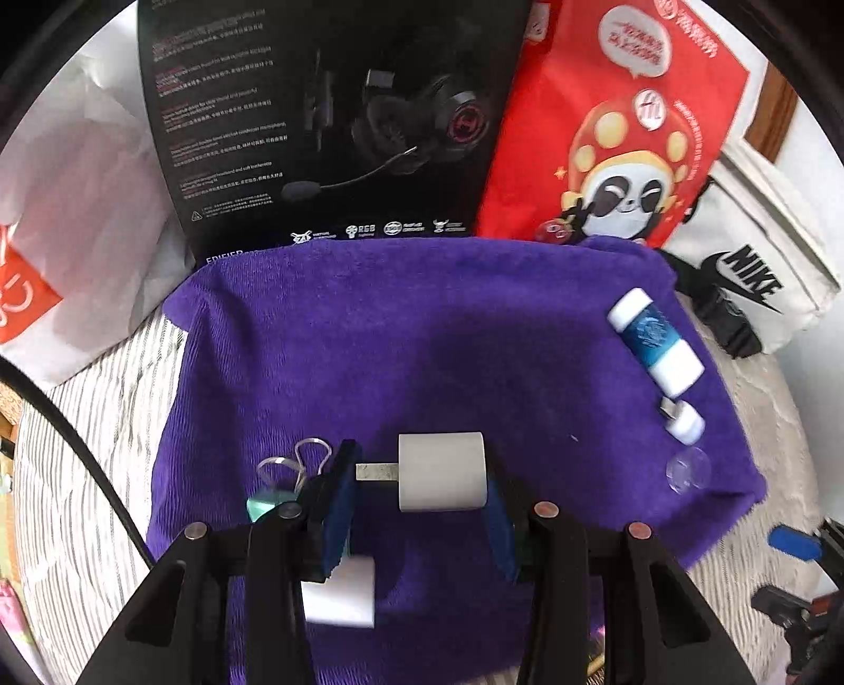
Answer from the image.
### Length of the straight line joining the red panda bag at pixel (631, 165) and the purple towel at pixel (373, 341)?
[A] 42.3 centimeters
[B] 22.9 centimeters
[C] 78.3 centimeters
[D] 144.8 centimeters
[B]

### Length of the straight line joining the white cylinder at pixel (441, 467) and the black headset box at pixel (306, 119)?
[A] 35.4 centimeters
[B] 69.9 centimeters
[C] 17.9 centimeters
[C]

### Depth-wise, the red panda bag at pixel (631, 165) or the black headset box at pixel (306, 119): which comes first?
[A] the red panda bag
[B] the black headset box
[B]

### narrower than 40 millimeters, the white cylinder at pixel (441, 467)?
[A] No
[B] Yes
[B]

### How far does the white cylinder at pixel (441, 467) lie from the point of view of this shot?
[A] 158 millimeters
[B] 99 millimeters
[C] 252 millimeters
[B]

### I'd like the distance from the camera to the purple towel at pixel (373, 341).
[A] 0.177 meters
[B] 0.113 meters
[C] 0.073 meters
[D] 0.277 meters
[A]

